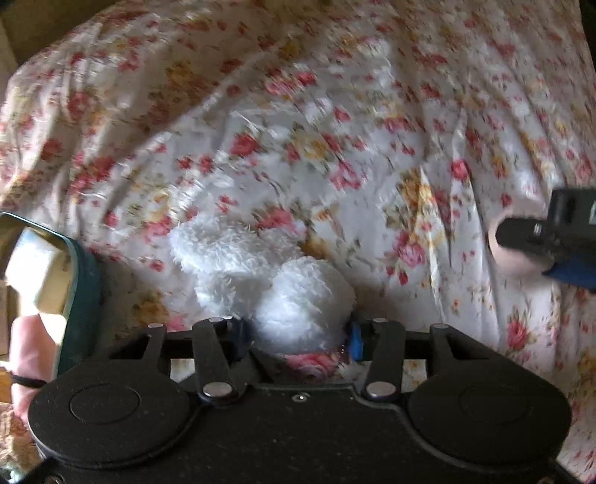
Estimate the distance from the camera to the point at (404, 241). about 18.2 cm
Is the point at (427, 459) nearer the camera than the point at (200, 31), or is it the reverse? the point at (427, 459)
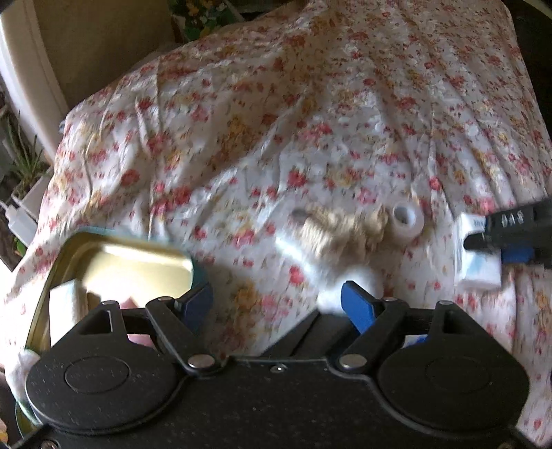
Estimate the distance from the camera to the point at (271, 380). about 5.5 cm
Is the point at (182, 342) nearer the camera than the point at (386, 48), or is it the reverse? the point at (182, 342)
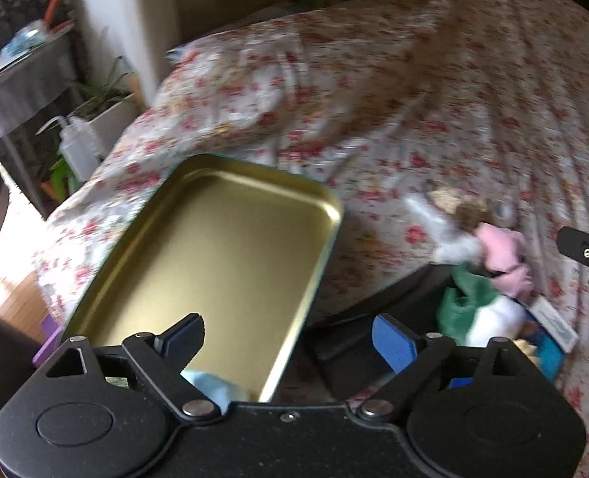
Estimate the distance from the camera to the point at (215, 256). about 31.0 cm
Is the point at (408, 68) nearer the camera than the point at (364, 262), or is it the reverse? the point at (364, 262)
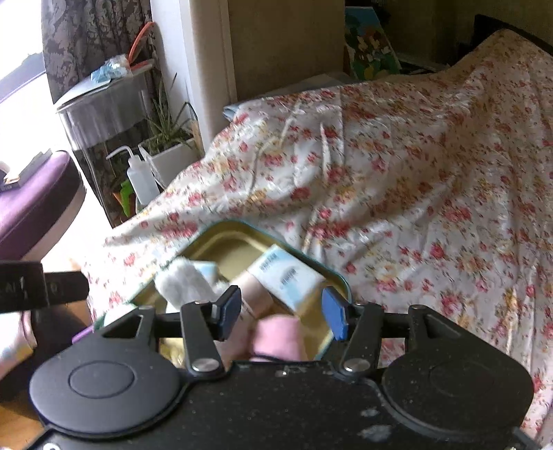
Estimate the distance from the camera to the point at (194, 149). about 57.0 cm
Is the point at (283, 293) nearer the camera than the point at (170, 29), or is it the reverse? the point at (283, 293)
